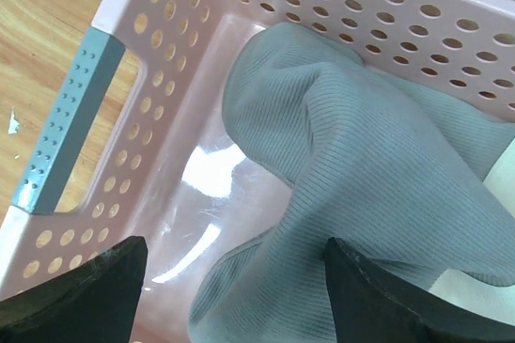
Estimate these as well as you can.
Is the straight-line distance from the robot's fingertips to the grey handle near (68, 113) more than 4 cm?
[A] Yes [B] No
[A]

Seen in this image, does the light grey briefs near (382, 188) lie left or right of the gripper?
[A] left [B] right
[B]

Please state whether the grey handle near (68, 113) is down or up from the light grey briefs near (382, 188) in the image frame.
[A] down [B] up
[B]

